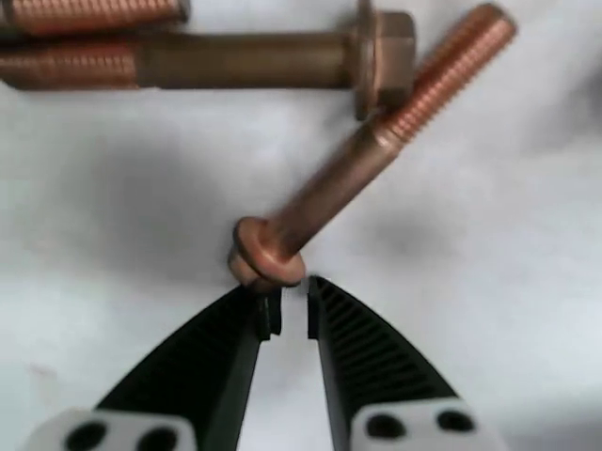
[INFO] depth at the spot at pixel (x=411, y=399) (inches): 3
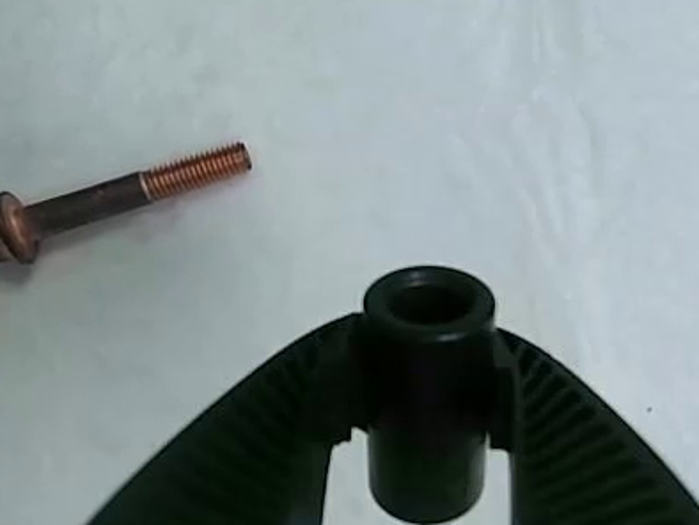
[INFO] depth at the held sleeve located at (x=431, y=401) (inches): 5
